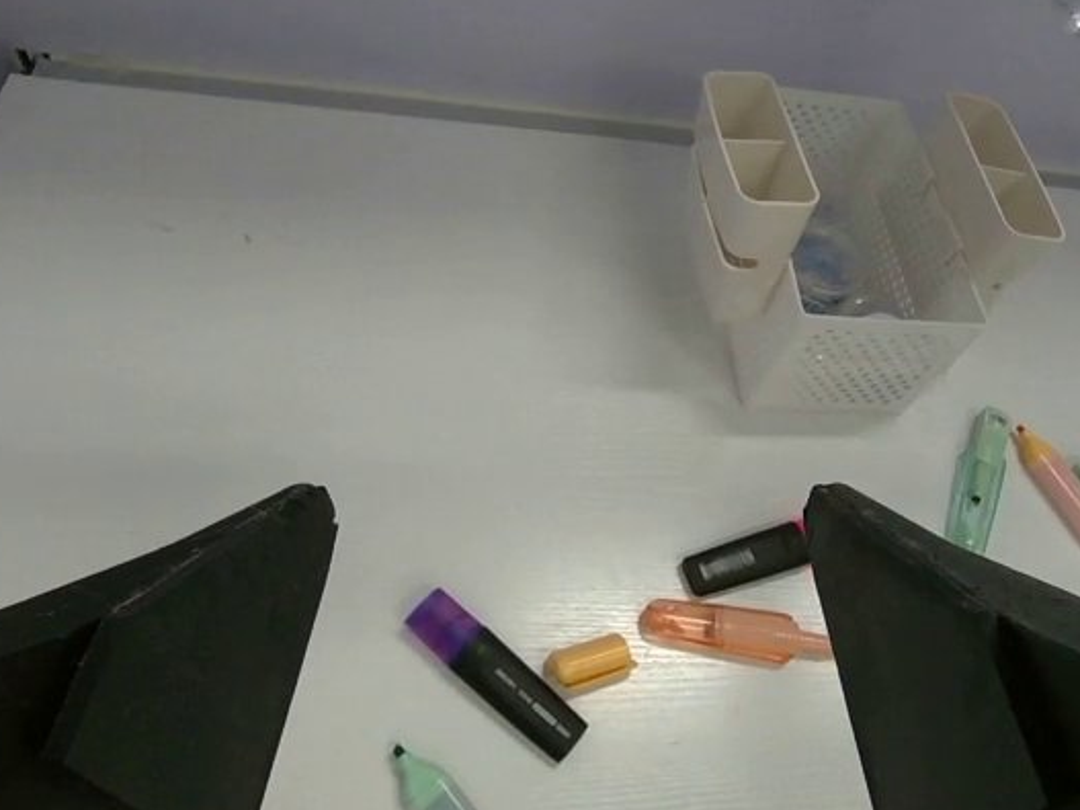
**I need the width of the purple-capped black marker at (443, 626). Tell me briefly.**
The breadth of the purple-capped black marker at (443, 626) is about 2.5 centimetres.

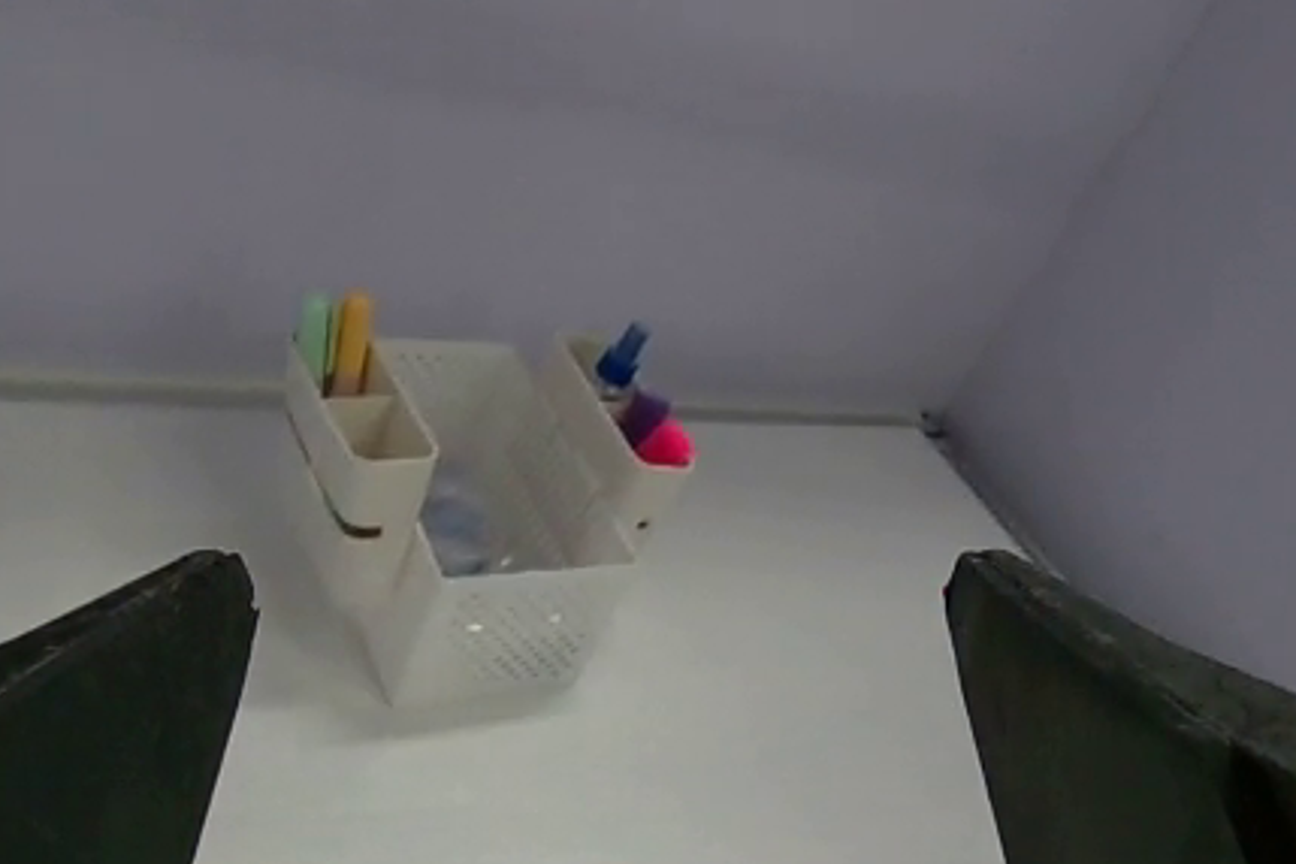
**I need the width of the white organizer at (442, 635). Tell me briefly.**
The breadth of the white organizer at (442, 635) is about 16.9 centimetres.

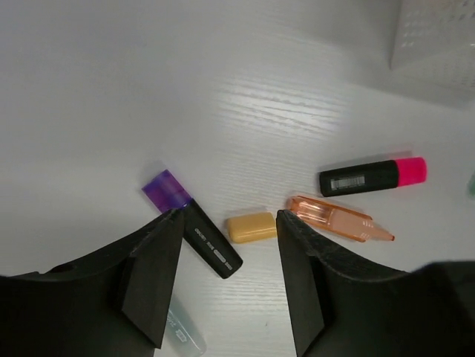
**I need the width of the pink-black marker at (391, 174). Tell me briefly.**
The breadth of the pink-black marker at (391, 174) is about 2.5 centimetres.

